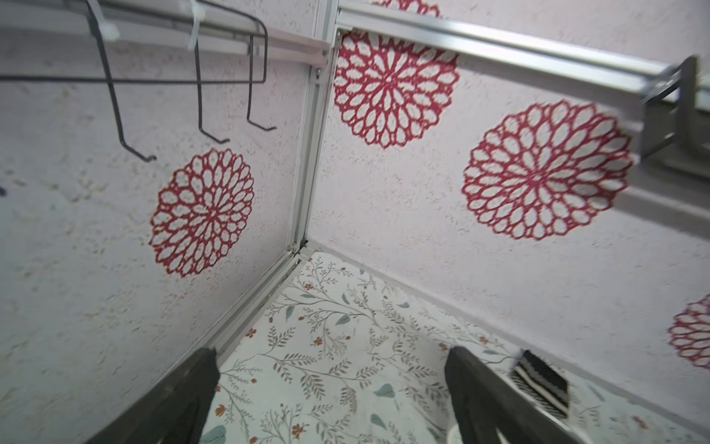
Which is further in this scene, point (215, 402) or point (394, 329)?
point (394, 329)

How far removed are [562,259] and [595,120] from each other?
0.21 m

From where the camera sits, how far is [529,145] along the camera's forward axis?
372 mm

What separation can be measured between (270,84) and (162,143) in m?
0.17

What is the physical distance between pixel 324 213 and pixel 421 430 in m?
0.39

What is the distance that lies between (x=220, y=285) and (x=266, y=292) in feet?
0.29

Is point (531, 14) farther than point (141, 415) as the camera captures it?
Yes

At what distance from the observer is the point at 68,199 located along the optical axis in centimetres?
19.0

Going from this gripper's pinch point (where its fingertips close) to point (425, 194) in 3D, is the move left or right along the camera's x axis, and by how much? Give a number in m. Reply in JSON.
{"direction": "right", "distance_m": 0.163}

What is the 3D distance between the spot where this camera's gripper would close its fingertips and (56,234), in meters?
0.24

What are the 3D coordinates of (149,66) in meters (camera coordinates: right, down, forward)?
(-0.157, -0.121, 0.207)

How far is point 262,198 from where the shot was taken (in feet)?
1.41

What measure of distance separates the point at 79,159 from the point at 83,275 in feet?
0.32

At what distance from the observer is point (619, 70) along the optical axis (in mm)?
301

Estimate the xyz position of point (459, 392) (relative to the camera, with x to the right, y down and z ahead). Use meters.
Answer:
(0.043, 0.057, 0.087)

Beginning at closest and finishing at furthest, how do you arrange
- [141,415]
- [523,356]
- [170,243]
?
[141,415] < [170,243] < [523,356]

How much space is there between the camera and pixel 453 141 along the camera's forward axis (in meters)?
0.41

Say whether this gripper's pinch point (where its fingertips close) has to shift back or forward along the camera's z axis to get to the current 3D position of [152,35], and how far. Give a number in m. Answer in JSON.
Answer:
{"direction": "forward", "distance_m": 0.086}

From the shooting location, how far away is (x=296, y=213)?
0.55 metres

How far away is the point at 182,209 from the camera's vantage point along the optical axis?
0.947 ft

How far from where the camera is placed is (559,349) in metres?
0.47

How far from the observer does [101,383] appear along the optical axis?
0.27m

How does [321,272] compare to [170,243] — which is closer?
[170,243]

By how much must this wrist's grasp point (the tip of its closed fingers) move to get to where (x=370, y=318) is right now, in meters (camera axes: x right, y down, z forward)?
(0.058, 0.114, 0.347)

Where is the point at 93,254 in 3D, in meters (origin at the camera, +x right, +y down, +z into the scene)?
(-0.215, 0.028, 0.218)

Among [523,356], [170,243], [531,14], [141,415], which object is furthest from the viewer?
[523,356]

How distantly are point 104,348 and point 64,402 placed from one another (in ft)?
0.16
